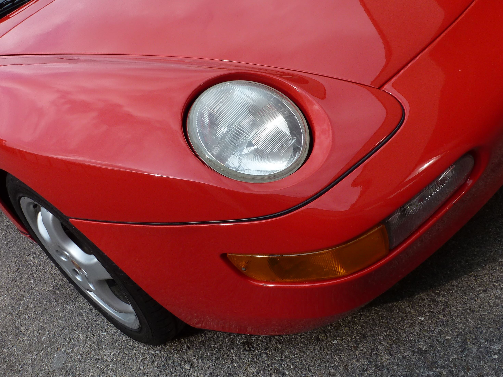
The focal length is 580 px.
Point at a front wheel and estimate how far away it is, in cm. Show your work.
Location: (92, 269)
Edges: (6, 185), (166, 340)
Span in pixels = sqrt((166 - 6)^2 + (340 - 185)^2) = 223 px
Actual span: about 55.0 cm
Distance = focal length * actual span / span in pixels = 580 * 55.0 / 223 = 143.0 cm
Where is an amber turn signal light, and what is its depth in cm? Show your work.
Location: (317, 260)
Edges: (242, 272), (388, 248)
Span in pixels = sqrt((388 - 242)^2 + (272 - 248)^2) = 148 px
Actual span: about 26.4 cm
Distance = focal length * actual span / span in pixels = 580 * 26.4 / 148 = 103.5 cm
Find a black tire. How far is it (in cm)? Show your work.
Location: (133, 293)
Edges: (6, 181), (170, 339)
Span in pixels = sqrt((170 - 6)^2 + (339 - 181)^2) = 228 px
Actual span: about 51.9 cm
Distance = focal length * actual span / span in pixels = 580 * 51.9 / 228 = 132.0 cm
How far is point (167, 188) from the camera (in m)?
1.056
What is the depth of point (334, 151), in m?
1.004
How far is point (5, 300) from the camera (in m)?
1.835
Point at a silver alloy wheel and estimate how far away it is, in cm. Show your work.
Location: (78, 264)
Edges: (20, 198), (136, 329)
Span in pixels = sqrt((136 - 20)^2 + (329 - 198)^2) = 175 px
Actual span: about 44.2 cm
Distance = focal length * actual span / span in pixels = 580 * 44.2 / 175 = 146.5 cm
